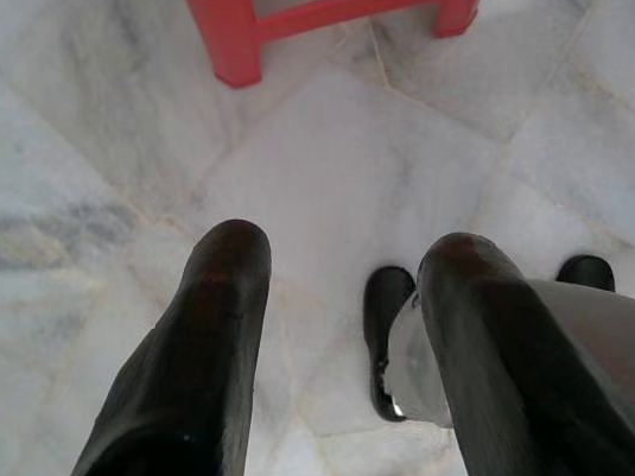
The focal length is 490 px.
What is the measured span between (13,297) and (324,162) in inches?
18.64

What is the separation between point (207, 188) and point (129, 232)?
123 mm

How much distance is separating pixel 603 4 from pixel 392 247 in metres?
0.426

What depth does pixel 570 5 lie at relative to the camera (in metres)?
0.634

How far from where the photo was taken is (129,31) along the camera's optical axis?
649 mm

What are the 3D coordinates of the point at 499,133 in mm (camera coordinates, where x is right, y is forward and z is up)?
(240, 637, 138)

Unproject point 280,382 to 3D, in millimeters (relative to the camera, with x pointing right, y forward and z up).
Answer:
(-50, 649, -195)

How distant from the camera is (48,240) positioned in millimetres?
661

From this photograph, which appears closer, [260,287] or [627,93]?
[260,287]

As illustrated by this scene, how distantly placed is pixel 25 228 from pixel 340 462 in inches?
21.25

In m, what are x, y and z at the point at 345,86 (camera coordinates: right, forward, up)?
(0.037, 0.640, 0.202)

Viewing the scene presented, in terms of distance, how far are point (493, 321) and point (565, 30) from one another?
2.298 feet

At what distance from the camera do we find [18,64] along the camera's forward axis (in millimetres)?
658

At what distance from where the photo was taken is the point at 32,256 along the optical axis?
2.175 feet

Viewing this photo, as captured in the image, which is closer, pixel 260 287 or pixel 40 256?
pixel 260 287

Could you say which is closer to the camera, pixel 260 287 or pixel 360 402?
pixel 260 287

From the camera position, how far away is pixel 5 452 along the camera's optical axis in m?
0.675

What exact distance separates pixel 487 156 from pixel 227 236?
1.978 feet

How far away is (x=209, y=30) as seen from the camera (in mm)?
494

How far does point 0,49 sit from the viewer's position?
659mm

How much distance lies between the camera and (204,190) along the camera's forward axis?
2.127 ft
